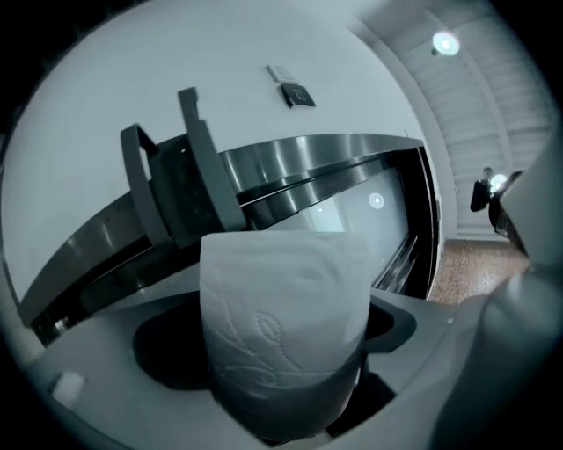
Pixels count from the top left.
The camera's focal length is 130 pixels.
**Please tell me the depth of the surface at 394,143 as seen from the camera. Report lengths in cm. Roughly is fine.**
Close to 44cm.

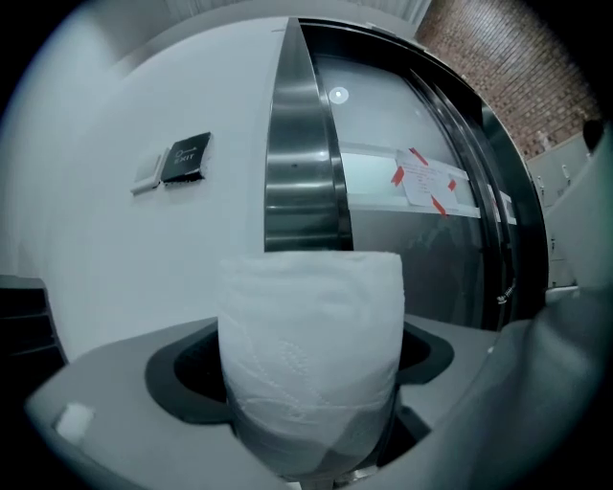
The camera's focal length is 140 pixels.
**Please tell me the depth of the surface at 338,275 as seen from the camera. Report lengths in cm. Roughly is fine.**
Close to 7cm.

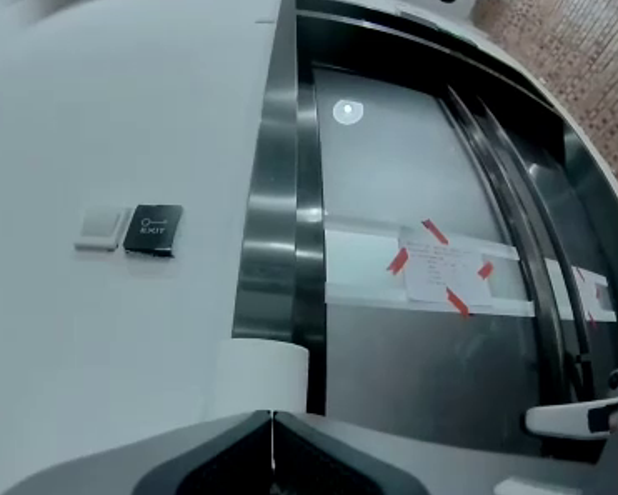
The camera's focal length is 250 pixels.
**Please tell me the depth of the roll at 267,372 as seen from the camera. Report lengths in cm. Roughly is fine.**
Close to 19cm.

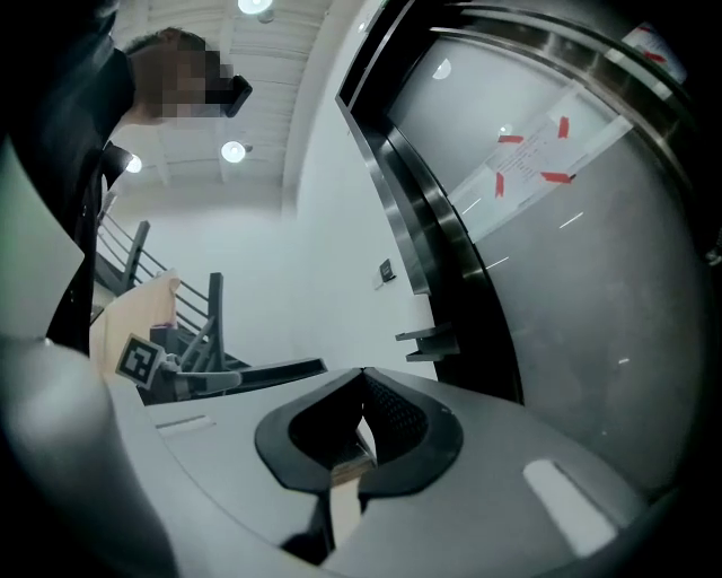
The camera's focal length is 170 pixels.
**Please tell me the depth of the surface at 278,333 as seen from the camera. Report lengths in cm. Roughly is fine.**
Close to 314cm.

